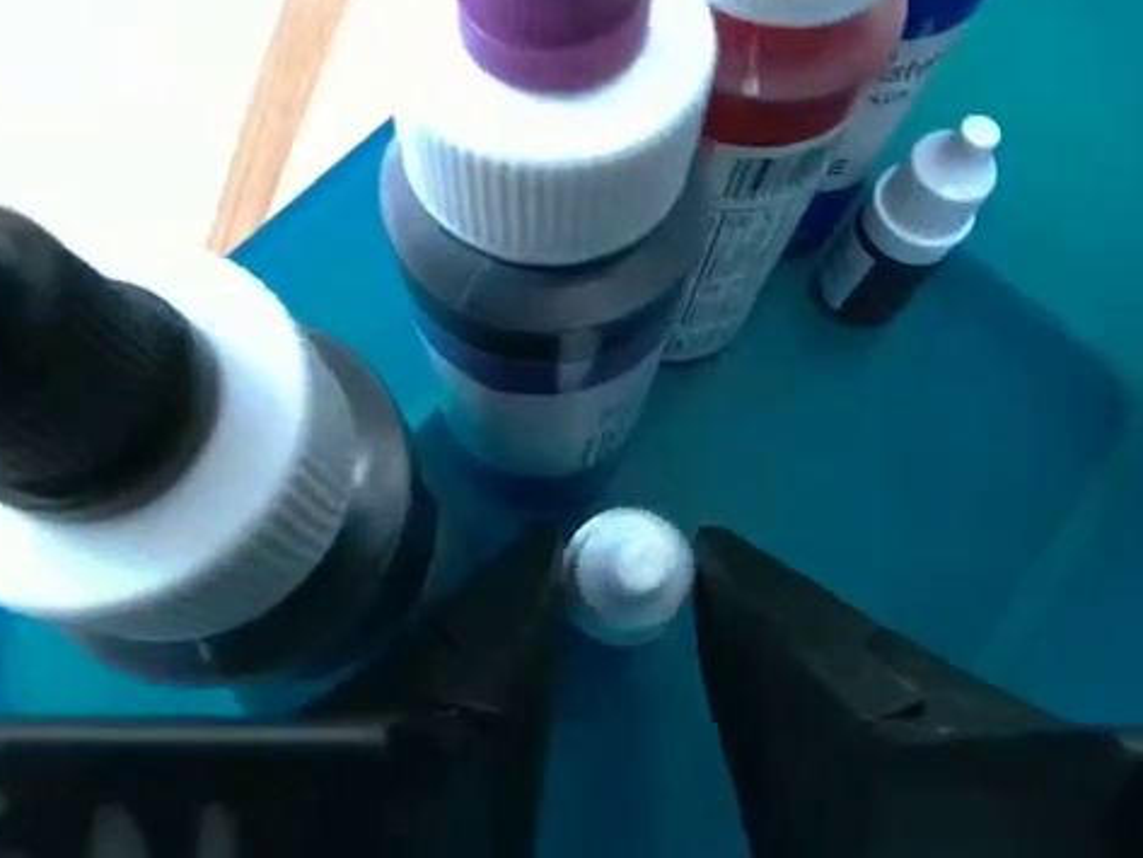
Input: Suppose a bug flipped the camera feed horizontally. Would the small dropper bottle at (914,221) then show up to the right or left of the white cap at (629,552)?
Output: Left
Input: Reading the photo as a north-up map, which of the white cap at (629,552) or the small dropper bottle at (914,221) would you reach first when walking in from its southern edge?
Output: The white cap
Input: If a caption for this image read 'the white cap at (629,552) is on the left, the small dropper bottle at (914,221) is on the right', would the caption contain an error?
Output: No
